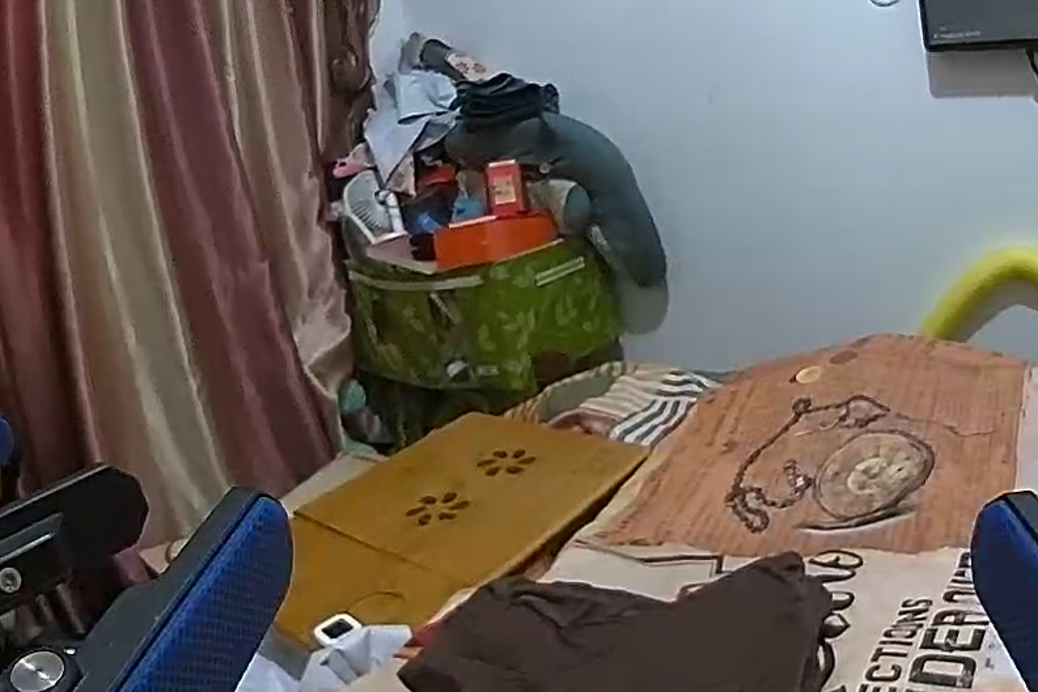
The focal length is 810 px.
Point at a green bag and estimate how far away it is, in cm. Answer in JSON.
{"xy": [473, 327], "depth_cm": 180.8}
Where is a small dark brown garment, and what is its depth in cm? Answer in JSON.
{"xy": [714, 676], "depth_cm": 47.1}
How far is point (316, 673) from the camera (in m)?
0.63
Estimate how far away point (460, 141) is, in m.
1.97
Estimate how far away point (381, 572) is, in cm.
82.6
